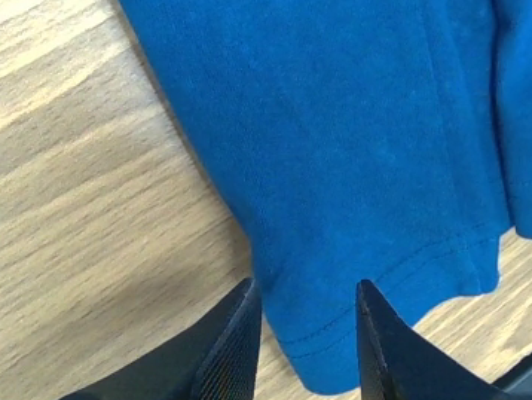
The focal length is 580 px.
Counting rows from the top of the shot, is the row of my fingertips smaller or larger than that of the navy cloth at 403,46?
larger

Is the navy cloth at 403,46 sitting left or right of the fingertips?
right

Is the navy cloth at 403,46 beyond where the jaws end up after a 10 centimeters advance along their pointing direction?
no

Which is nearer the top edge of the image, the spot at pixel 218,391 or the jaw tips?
the jaw tips

